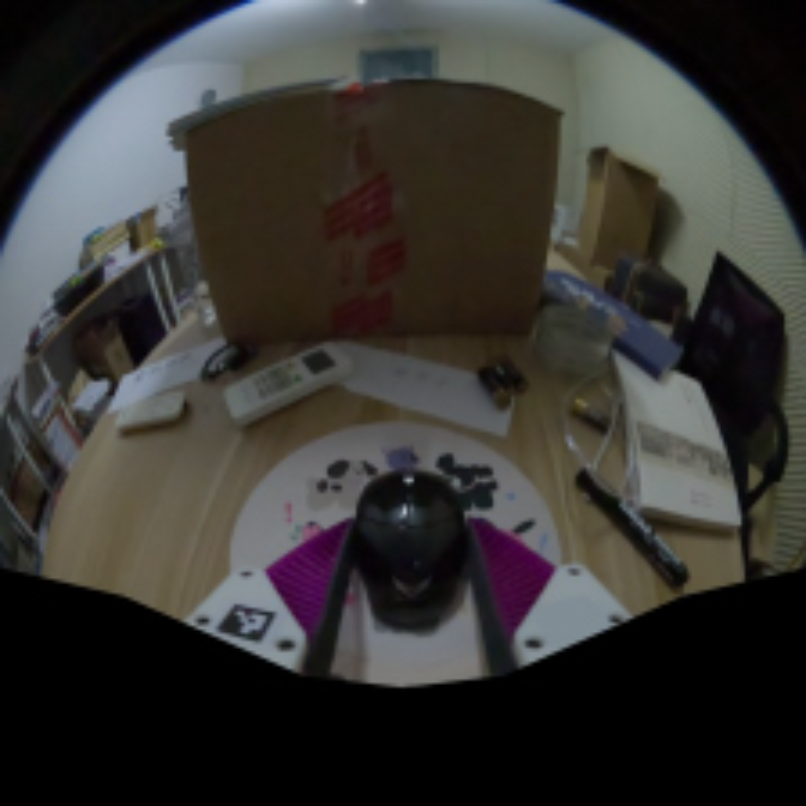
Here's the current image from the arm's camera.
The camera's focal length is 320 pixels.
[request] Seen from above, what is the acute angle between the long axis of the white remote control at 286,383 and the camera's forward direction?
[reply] 53 deg
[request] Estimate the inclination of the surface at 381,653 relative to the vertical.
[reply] 78 deg
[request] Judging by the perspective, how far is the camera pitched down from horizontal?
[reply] 43 deg
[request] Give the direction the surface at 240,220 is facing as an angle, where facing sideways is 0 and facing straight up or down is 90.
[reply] 1 deg
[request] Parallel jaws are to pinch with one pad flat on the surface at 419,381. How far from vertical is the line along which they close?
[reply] 1 deg
